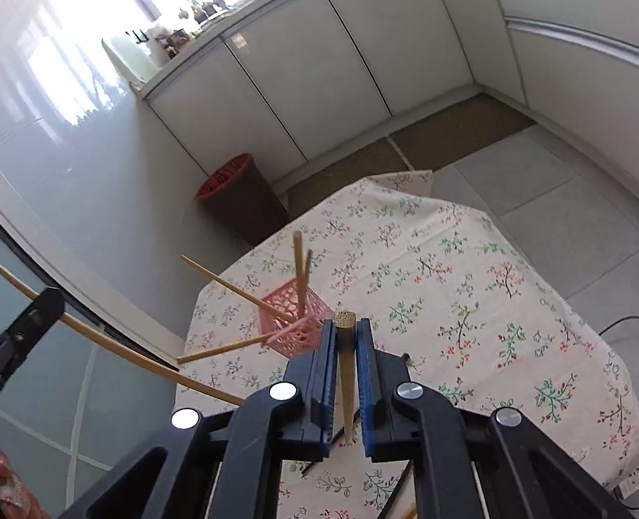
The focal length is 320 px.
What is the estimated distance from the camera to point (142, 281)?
758 mm

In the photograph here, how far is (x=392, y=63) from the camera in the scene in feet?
3.359

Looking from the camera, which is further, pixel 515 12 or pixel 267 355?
pixel 515 12

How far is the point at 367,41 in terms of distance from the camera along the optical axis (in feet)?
3.148

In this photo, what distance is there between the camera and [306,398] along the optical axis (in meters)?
0.080

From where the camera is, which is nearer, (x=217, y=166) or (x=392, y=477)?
(x=392, y=477)

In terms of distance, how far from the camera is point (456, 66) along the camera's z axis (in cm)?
102.5

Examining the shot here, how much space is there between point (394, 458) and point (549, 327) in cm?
31.2

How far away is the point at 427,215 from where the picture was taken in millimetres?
491

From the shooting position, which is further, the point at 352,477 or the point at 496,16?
the point at 496,16

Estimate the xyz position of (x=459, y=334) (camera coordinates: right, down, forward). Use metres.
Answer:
(0.163, 0.089, 0.337)

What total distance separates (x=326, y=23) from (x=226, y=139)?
60.6 cm

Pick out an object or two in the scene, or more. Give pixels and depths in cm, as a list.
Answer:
- floral tablecloth [480,293]: 35.2 cm

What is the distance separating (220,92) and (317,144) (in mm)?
461

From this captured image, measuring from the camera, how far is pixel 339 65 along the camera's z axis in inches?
40.46

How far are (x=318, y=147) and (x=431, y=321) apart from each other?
1.063 meters

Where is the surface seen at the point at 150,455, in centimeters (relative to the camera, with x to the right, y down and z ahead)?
(-4.0, 4.5, 5.5)

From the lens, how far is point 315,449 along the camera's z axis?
0.066m
